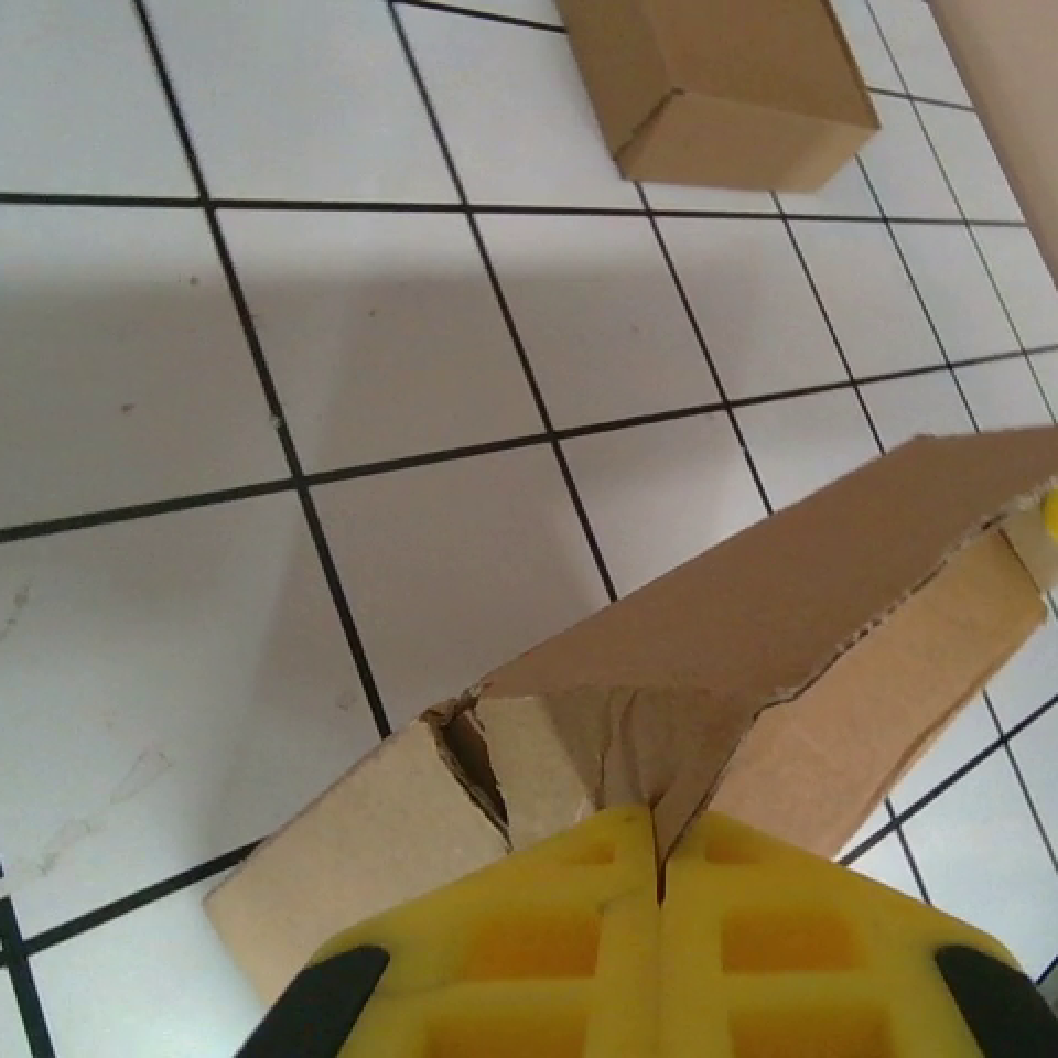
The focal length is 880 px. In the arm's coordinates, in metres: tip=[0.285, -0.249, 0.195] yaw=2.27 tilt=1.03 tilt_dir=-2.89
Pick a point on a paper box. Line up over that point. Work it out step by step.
Paper box: at (816, 640)
Spot straight below the gripper: (279, 887)
Offset right in the image ≈ 0.014 m
Offset up in the image ≈ 0.022 m
Image right, in the arm's axes = (cos(yaw), sin(yaw)) = (cos(2.27), sin(2.27)) = (-0.644, 0.765)
Image up, in the arm's axes = (-sin(yaw), cos(yaw)) = (-0.765, -0.644)
Move = offset right × image right + offset up × image up = 0.014 × (-0.644, 0.765) + 0.022 × (-0.765, -0.644) = (-0.026, -0.003) m
Goal = tip + move = (0.285, -0.249) + (-0.026, -0.003) = (0.259, -0.252) m
Distance to move = √((-0.026)² + (-0.003)²) = 0.026 m
Lined up before the move (within 0.02 m)? 0.026 ≥ 0.02, so no
